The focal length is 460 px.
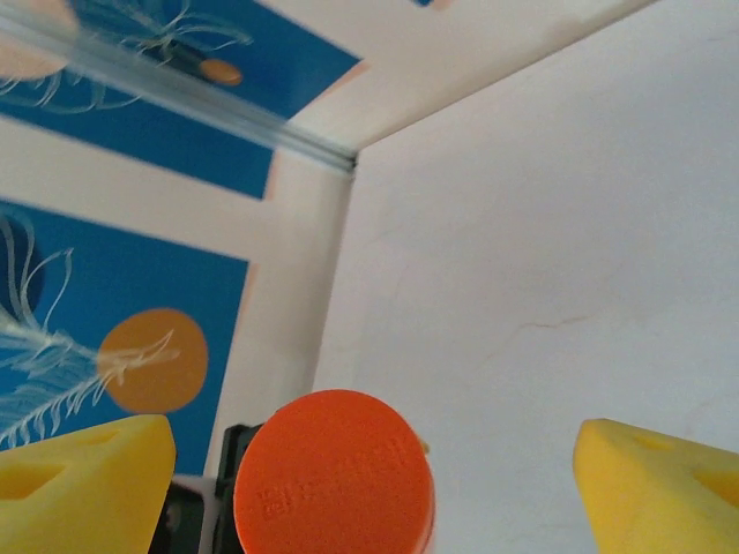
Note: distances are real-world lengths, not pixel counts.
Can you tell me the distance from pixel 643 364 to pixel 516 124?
0.290m

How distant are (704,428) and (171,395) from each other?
0.675 m

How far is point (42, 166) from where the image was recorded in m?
0.632

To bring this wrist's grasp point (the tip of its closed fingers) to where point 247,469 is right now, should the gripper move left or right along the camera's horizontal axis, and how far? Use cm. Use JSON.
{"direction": "left", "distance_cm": 3.1}

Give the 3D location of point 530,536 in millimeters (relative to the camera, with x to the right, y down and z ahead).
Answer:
(135, 214, 372)

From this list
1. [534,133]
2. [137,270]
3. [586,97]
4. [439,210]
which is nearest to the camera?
[586,97]

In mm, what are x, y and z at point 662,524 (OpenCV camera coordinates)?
(44, 37, 67)

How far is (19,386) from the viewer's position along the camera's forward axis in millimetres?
606

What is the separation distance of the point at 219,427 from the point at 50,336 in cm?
28.4

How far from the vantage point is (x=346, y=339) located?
0.702 m

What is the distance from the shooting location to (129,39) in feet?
2.078

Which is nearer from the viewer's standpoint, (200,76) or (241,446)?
(241,446)

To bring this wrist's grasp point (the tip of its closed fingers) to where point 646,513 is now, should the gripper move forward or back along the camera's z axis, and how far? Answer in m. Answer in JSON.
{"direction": "back", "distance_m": 0.023}

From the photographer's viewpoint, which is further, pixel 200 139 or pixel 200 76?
pixel 200 139

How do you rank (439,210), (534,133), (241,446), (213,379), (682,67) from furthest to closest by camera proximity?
(213,379)
(439,210)
(534,133)
(682,67)
(241,446)

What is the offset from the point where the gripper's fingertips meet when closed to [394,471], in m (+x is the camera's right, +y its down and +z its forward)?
(0.005, 0.012, 0.013)

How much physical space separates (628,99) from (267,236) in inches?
22.90

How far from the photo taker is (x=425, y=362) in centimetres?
53.3

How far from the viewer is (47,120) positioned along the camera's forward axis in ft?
2.091

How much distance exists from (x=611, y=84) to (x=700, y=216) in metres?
0.158

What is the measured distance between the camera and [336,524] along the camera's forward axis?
0.331 ft

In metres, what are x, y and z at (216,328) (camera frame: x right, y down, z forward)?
(-0.249, 0.085, 0.748)

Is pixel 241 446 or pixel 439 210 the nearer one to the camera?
pixel 241 446

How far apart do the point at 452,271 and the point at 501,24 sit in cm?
26.9

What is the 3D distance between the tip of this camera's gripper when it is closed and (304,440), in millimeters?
28

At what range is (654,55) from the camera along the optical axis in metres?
0.380

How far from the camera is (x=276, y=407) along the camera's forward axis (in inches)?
31.30
